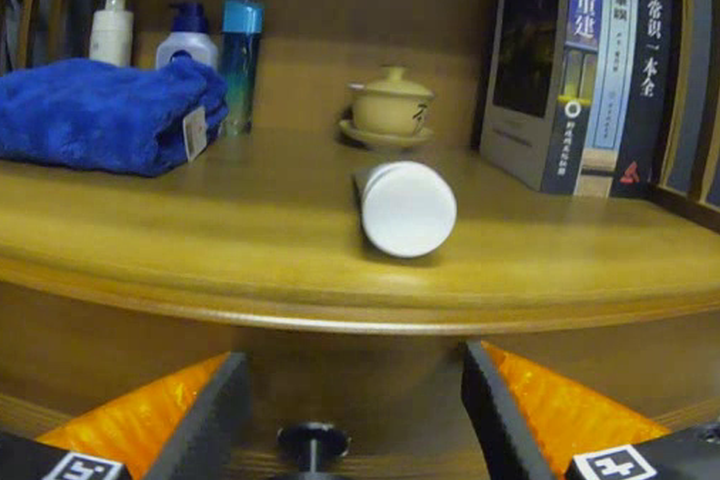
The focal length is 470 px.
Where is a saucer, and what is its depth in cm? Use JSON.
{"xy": [373, 140], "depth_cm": 45.8}
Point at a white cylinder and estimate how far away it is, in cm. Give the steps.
Location: (404, 197)
Endpoints: (362, 216), (454, 200)
Size in the image = √((454 - 362)² + (216 - 200)²) = 93 px
Real size ≈ 3.8 cm
Distance from the camera = focal length · real size / size in the image = 470 · 3.8 / 93 = 19.2 cm
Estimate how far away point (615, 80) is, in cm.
32.1
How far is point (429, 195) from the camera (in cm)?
18.4
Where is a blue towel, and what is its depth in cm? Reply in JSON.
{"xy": [76, 111], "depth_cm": 25.8}
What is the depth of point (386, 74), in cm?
46.6
